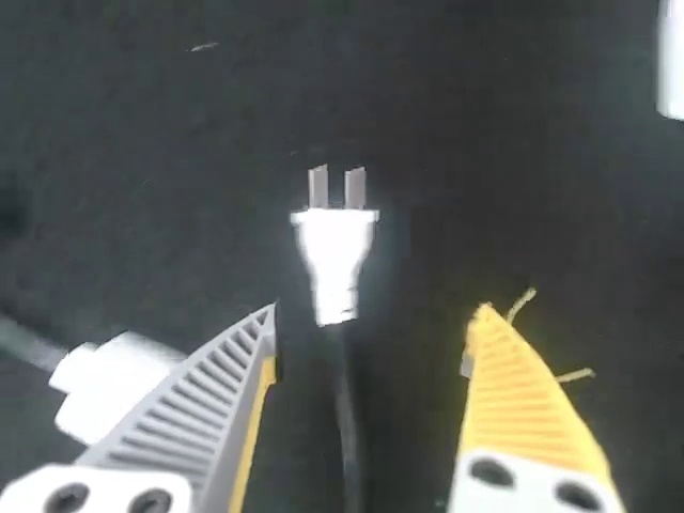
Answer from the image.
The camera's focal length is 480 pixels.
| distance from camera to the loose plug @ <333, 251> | 17.9 centimetres |
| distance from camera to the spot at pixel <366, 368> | 19.1 centimetres |
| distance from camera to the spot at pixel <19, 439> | 16.9 centimetres |
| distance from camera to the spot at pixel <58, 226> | 16.4 centimetres |
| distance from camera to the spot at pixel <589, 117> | 19.8 centimetres |
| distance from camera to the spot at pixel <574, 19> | 19.3 centimetres |
